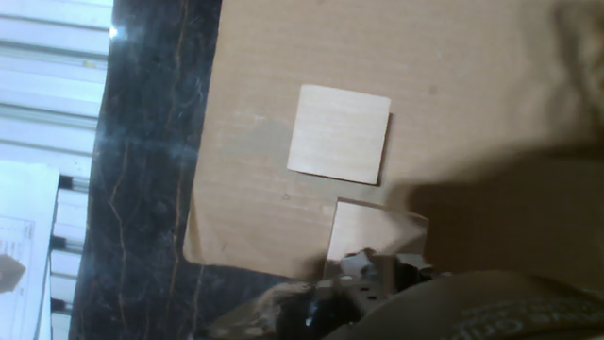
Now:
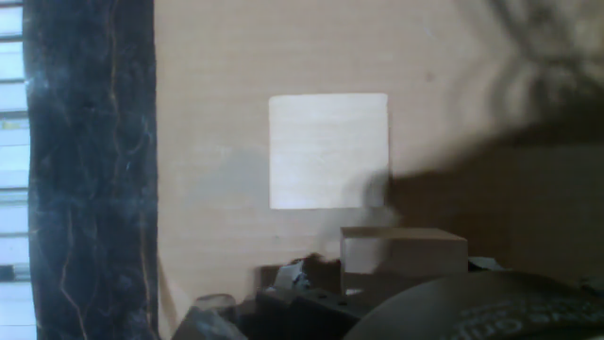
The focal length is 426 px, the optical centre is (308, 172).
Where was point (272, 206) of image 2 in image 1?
[288, 167]
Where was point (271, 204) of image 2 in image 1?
[287, 165]
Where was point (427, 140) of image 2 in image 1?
[422, 141]
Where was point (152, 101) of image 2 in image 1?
[208, 67]
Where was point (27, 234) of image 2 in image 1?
[91, 155]
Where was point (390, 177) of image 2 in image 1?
[382, 162]
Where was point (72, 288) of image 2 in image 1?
[119, 204]
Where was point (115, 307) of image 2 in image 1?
[150, 225]
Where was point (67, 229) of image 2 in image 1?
[123, 156]
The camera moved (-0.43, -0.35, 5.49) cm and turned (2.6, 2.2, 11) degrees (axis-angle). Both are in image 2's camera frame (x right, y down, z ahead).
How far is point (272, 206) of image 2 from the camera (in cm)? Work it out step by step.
Same point in image 1: (288, 167)
Lens distortion: small
Corrected for the turn = (288, 167) rotated by (-2.6, -2.2, -11) degrees = (273, 192)
Shift in y = 192 − 206 = -14 px
Pixels from centre = 192 − 172 = 20 px
Depth = (focal length × move down − pixels from centre × move ahead) ÷ shift = (426 × (-0.35) − 20 × 5.49) ÷ (-14) = (-149.1 − 109.8) ÷ (-14) = -258.9 ÷ (-14) = 18.5 cm
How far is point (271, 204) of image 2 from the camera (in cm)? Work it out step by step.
Same point in image 1: (287, 165)
Lens distortion: small
Corrected for the turn = (287, 165) rotated by (-2.6, -2.2, -11) degrees = (272, 190)
Shift in y = 190 − 204 = -14 px
Pixels from centre = 190 − 172 = 18 px
Depth = (focal length × move down − pixels from centre × move ahead) ÷ shift = (426 × (-0.35) − 18 × 5.49) ÷ (-14) = (-149.1 − 98.82) ÷ (-14) = -247.92 ÷ (-14) = 17.7 cm
